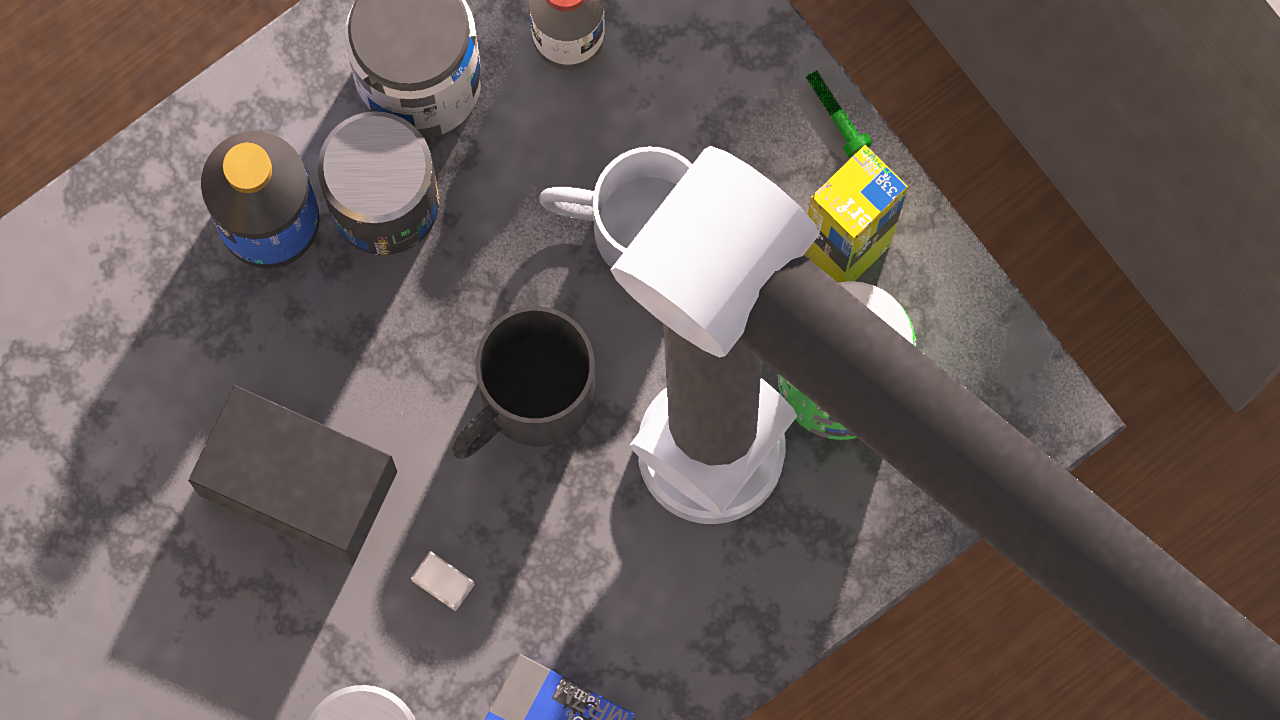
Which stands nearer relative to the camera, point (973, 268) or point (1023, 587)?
point (973, 268)

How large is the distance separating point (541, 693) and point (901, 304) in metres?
0.36

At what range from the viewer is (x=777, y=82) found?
9.028 feet

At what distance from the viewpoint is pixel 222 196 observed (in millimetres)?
2606

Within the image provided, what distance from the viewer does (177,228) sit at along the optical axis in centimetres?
273.3

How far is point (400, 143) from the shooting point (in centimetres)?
263.1

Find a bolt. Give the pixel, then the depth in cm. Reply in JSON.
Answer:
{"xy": [838, 115], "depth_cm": 273.3}

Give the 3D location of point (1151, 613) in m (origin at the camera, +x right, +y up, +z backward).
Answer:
(0.269, -0.133, -2.143)

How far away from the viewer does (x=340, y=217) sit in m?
2.65

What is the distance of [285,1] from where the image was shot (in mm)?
3425

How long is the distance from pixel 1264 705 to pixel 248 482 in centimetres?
75.7

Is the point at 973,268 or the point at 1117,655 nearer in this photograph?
the point at 973,268

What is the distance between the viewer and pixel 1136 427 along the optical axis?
3362mm

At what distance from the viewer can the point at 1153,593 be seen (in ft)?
7.03

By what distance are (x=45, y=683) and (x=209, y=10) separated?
2.959 ft

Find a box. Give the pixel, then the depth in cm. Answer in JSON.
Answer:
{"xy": [293, 475], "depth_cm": 263.2}

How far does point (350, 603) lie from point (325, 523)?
84 millimetres

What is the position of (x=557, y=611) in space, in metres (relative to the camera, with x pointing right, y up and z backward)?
(-0.054, -0.166, -2.688)
